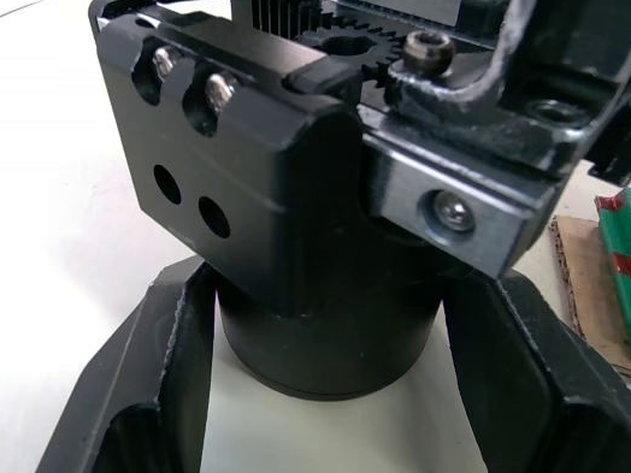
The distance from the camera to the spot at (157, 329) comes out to 64 millimeters.
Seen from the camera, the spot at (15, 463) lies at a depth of 81 millimeters.
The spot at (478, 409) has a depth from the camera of 78 millimeters.
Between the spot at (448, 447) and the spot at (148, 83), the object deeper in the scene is the spot at (448, 447).
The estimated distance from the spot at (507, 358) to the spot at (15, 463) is 85 millimeters.
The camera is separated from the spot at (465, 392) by 83 millimeters.
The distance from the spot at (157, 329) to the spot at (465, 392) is 53 millimeters.
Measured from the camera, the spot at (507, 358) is 68 millimeters away.
